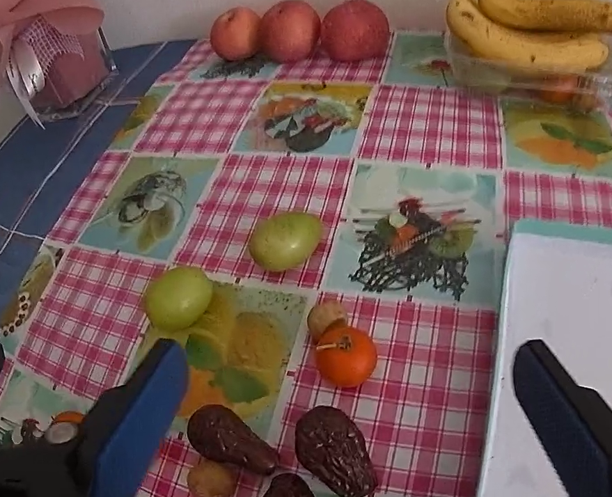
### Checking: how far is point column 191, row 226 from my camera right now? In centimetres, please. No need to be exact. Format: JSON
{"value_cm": 35}

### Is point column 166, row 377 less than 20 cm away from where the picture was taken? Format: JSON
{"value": true}

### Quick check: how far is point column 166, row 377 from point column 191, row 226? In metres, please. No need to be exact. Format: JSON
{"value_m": 0.26}

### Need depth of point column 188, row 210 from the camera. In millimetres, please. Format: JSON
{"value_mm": 361}

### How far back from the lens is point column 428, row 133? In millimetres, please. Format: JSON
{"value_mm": 351}

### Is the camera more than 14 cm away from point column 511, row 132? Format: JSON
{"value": true}

